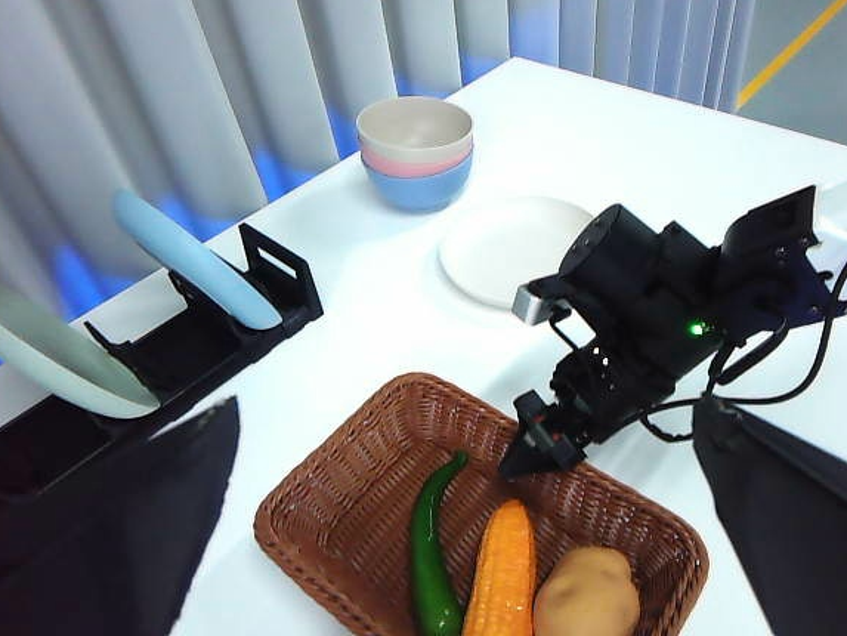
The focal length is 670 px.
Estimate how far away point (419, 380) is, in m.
0.600
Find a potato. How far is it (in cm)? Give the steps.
Pixel: (587, 598)
Opposite edges: (538, 591), (637, 591)
Span in pixels = 637 - 538 = 99 px
True span ~ 6.7 cm
Distance from the camera = focal length * true span / span in pixels = 670 * 6.7 / 99 = 45.3 cm
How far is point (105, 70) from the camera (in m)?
0.718
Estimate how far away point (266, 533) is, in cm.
50.2
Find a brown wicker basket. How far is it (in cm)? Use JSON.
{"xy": [331, 525], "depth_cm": 56.1}
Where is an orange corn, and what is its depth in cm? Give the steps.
Pixel: (506, 573)
Opposite edges: (477, 566), (535, 571)
Span in pixels = sqrt((535 - 477)**2 + (571 - 566)**2) = 58 px
True span ~ 4.2 cm
Distance from the camera = focal length * true span / span in pixels = 670 * 4.2 / 58 = 48.5 cm
